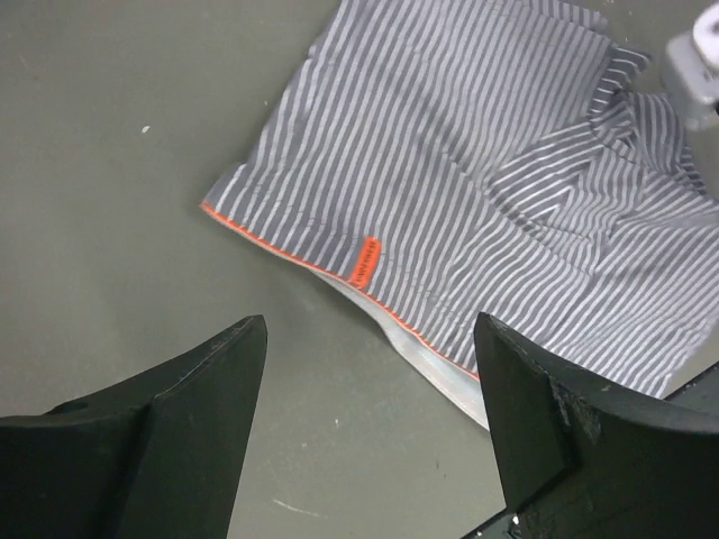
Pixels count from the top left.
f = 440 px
Relative to the gripper, the grey white-striped underwear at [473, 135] is on the right.
To be in line with the orange-trimmed hem, the fingertips should slide eight centimetres to the left.
In camera coordinates, the grey white-striped underwear has a depth of twenty-eight centimetres.
